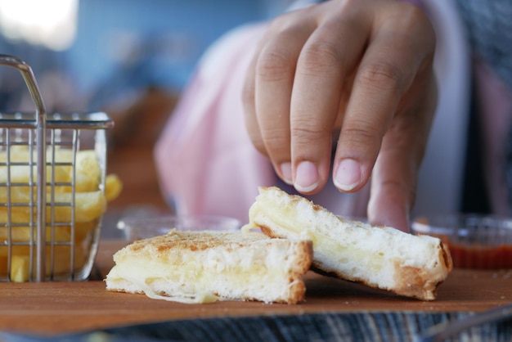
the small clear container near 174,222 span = 0.074 meters
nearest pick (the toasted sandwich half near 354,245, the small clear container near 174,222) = the toasted sandwich half
